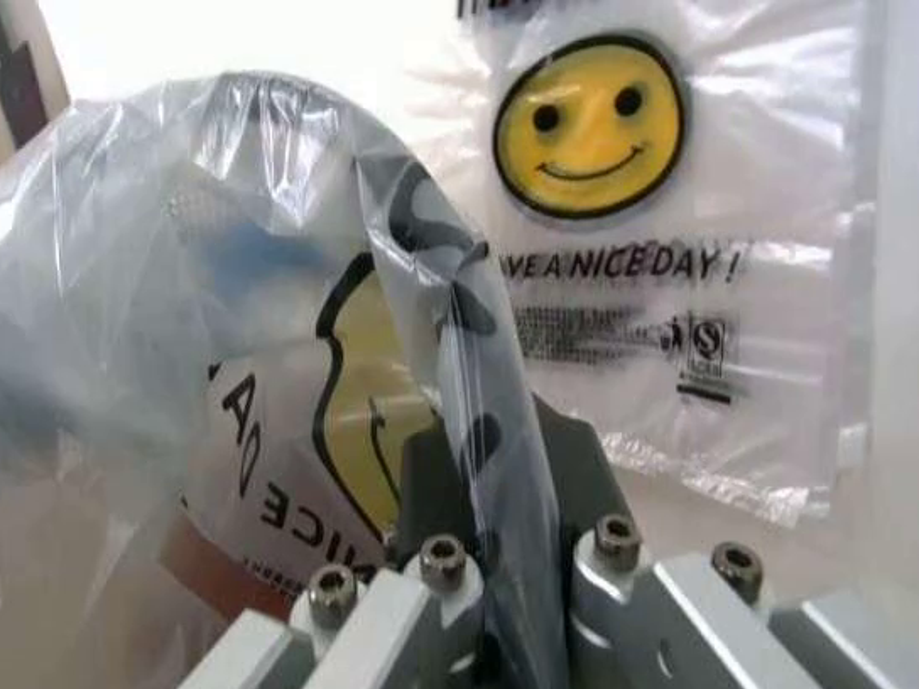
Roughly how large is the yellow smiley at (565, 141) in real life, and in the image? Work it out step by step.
True size ≈ 13.5 cm
Opposite edges: (500, 174), (679, 85)
Size in pixels = sqrt((679 - 500)^2 + (174 - 85)^2) = 200 px
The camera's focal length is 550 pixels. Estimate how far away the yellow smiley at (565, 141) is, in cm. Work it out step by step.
Depth = focal length * true size / size in pixels = 550 * 13.5 / 200 = 37.1 cm
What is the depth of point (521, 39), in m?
0.398
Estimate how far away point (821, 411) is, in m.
0.342
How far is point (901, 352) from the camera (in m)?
0.310
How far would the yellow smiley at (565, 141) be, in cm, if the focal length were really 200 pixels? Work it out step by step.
Depth = focal length * true size / size in pixels = 200 * 13.5 / 200 = 13.5 cm
